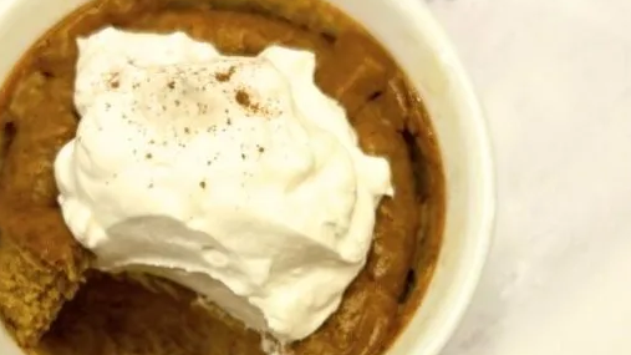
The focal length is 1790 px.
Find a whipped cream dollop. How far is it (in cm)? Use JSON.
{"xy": [220, 177], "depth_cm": 27.3}
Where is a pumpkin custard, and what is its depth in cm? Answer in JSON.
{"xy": [168, 309], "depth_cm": 29.6}
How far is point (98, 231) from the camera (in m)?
0.28
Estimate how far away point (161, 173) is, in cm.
27.3
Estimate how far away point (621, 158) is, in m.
0.32
